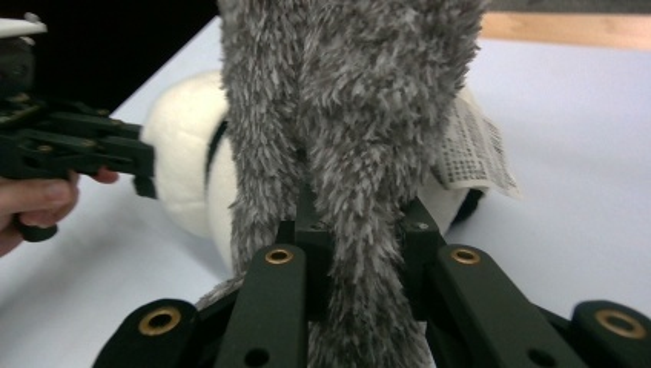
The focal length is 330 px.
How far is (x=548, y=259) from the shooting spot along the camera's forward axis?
190mm

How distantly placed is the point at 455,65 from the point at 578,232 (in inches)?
6.71

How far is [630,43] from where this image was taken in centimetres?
26.9

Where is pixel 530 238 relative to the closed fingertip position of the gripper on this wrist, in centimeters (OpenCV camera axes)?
(11.5, 2.7, 8.7)

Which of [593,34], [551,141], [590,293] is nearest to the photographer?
[590,293]

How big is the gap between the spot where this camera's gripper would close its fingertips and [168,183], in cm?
15.2

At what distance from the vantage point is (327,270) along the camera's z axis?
0.080m

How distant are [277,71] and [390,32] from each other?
0.032 meters

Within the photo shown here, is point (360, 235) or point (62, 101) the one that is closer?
point (360, 235)

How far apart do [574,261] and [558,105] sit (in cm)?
12.1

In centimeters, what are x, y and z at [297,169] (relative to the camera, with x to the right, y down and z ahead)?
(-0.8, -0.4, 10.0)

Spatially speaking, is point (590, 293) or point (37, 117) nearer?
point (590, 293)

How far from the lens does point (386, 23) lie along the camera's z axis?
7.7 centimetres

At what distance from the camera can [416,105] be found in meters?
0.079

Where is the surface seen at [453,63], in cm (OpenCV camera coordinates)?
(3.1, -2.9, 8.0)

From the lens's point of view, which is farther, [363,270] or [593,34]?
[593,34]

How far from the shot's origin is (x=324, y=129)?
85mm

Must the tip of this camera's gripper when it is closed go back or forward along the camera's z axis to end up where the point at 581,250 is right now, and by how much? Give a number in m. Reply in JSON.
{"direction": "forward", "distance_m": 0.074}

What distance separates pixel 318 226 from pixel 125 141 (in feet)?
0.686

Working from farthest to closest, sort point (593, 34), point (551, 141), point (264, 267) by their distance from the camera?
point (593, 34) → point (551, 141) → point (264, 267)

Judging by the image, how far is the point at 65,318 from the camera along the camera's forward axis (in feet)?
0.986

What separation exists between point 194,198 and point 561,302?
218mm

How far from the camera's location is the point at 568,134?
22.7 centimetres

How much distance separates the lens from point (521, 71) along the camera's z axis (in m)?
0.273

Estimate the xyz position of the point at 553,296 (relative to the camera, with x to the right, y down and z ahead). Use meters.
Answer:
(0.124, 0.061, 0.180)

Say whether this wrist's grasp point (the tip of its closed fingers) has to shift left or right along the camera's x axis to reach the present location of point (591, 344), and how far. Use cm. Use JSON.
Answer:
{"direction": "right", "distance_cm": 3.3}

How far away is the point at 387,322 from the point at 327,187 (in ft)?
0.114
